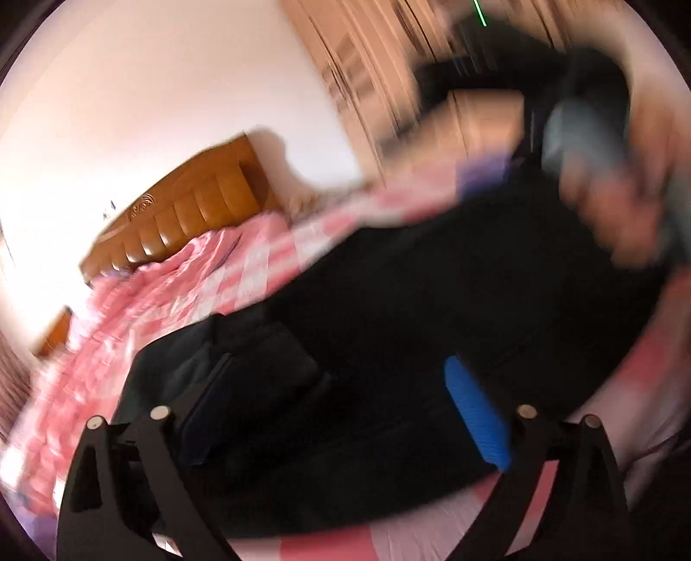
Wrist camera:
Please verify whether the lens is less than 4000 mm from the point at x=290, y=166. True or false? True.
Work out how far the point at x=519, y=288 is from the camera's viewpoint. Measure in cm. It's about 18.4 cm away.
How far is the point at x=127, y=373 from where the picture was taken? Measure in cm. The depth is 33.2 cm.
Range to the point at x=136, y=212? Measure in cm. I'd say 139.2 cm.
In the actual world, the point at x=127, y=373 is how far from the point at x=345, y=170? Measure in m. That's roughly 1.788 m.
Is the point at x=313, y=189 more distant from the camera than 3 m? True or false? False.
